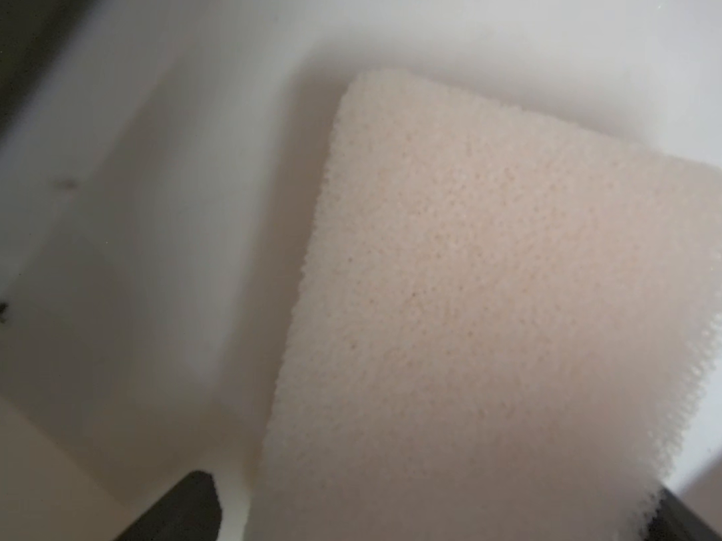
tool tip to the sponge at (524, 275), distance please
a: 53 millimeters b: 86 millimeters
a
